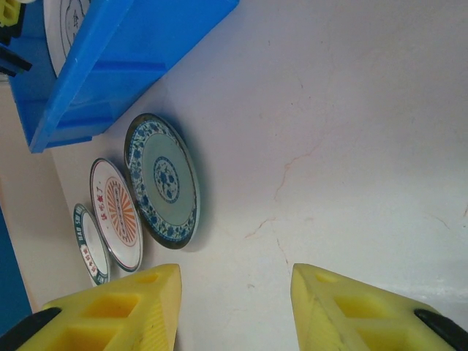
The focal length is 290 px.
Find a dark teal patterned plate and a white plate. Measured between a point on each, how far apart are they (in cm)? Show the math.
Dark teal patterned plate: at (161, 177), depth ≈ 33.0 cm
White plate: at (118, 219), depth ≈ 46.0 cm
Gap across the image ≈ 12.3 cm
Depth gap = 46.0 − 33.0 = 13.0 cm
Distance = √(gap across the image² + depth gap²) = √(12.3² + 13.0²) = 17.9 cm
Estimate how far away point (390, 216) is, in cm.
15.9
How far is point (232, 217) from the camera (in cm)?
26.0
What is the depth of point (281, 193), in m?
0.212
